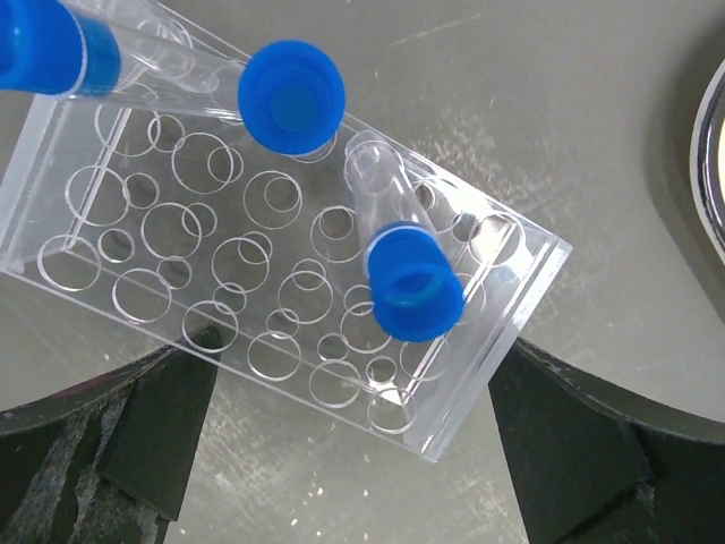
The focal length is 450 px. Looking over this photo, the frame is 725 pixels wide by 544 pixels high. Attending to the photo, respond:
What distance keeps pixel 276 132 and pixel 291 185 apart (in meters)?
0.055

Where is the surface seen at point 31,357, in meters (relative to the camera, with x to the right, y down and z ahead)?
(-0.113, 0.028, 0.150)

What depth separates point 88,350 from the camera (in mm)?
150

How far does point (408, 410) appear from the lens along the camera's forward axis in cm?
16.6

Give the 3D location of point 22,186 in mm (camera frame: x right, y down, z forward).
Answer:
(-98, -26, 127)

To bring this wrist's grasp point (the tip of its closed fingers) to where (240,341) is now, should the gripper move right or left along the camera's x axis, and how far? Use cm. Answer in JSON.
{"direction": "left", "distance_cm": 3.9}

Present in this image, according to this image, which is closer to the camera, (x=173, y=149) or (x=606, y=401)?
(x=606, y=401)

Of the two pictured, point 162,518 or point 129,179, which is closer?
point 162,518

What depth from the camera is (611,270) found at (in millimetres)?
160

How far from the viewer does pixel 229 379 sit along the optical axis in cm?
15.8

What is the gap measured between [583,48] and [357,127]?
0.252 feet

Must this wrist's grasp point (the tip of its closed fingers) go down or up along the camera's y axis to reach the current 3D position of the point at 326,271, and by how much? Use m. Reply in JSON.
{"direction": "up", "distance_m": 0.022}

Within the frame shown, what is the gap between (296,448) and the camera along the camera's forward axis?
167mm

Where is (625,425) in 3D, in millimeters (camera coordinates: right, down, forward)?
(44, 25, 74)

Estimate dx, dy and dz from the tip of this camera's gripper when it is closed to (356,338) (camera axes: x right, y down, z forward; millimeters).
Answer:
(2, 2, 8)

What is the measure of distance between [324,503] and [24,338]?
123 mm

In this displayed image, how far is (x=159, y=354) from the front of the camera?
0.114m

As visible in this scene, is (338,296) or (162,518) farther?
(338,296)

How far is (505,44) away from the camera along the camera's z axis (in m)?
0.138

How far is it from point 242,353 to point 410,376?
0.199 ft

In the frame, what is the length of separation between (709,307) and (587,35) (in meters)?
0.111

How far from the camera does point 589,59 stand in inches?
5.56

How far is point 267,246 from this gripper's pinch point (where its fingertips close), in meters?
0.041

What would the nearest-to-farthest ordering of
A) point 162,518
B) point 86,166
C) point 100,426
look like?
1. point 100,426
2. point 162,518
3. point 86,166

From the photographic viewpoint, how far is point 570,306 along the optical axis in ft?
0.532

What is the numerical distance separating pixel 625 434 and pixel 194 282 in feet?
0.417

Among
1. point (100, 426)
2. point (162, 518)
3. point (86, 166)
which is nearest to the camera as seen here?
point (100, 426)
